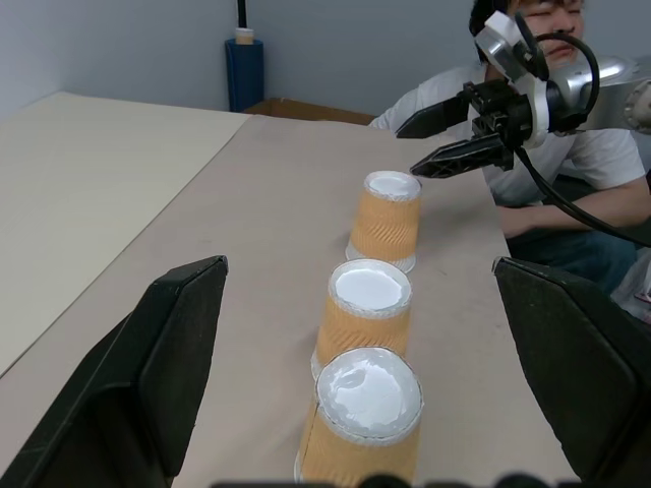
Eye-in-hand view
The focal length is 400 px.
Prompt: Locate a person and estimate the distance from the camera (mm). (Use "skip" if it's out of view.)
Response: (571, 163), 851 millimetres

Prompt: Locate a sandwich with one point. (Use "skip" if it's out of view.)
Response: skip

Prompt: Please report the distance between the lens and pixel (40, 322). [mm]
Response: 314

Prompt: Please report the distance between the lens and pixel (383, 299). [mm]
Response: 241

